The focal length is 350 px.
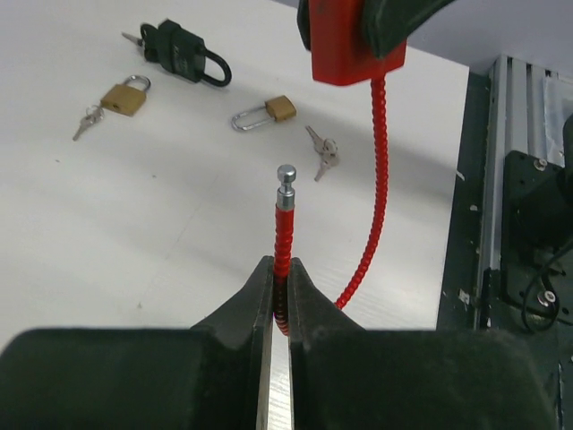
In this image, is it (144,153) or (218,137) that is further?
(218,137)

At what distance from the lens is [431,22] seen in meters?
0.531

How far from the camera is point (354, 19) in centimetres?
9.9

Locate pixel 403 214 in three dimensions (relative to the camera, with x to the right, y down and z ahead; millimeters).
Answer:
(118, -5, 357)

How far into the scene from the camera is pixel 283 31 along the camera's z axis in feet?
1.617

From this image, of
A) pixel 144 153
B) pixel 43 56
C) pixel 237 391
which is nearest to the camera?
pixel 237 391

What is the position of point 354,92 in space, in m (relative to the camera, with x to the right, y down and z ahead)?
(0.084, -0.162, 0.444)

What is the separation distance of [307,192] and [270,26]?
0.289m

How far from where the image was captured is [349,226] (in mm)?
341

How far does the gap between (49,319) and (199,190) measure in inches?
6.35

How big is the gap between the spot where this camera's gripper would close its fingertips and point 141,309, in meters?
0.178

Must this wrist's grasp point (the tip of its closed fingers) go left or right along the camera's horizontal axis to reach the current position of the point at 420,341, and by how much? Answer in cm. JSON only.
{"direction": "right", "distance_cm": 1.7}

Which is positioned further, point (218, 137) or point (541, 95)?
point (541, 95)

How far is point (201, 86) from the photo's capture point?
414mm

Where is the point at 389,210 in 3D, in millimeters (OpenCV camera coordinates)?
(104, -9, 357)

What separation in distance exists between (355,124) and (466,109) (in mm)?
185

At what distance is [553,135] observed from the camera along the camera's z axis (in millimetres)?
448

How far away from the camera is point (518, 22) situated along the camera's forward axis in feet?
1.626

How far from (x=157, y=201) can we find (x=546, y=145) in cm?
47.0

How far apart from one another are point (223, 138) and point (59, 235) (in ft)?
0.594

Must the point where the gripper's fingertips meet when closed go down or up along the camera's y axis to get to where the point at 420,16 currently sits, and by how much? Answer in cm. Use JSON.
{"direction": "up", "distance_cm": 8.0}

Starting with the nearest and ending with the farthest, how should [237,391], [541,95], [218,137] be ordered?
[237,391] → [218,137] → [541,95]

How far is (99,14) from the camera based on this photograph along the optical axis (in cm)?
46.0

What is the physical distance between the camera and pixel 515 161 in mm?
403

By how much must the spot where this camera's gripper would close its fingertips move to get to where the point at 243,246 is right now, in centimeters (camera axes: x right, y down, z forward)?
(-3.6, 0.6, 16.6)

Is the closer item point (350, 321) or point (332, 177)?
point (350, 321)

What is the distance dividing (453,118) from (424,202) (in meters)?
0.151
